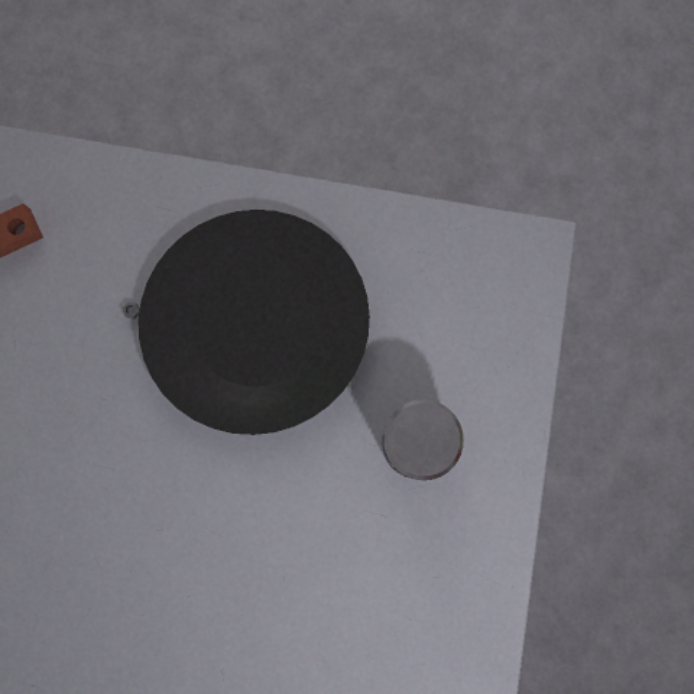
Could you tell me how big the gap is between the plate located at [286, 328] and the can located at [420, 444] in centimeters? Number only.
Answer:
5.8
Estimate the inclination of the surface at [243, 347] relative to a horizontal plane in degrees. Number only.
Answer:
0
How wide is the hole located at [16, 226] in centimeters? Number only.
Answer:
1.9
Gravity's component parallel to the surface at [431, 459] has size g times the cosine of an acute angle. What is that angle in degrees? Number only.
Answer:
90
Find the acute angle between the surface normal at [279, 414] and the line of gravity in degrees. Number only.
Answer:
20
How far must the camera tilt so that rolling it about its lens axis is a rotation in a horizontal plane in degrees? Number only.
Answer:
10
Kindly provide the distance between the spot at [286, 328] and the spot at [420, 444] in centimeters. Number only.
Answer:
21.7
